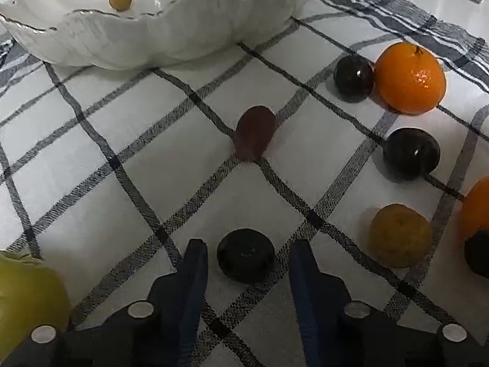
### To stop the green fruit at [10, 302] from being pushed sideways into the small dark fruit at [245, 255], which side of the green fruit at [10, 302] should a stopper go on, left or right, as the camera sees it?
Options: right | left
right

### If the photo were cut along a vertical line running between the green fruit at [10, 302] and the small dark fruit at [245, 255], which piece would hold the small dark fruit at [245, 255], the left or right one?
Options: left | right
right

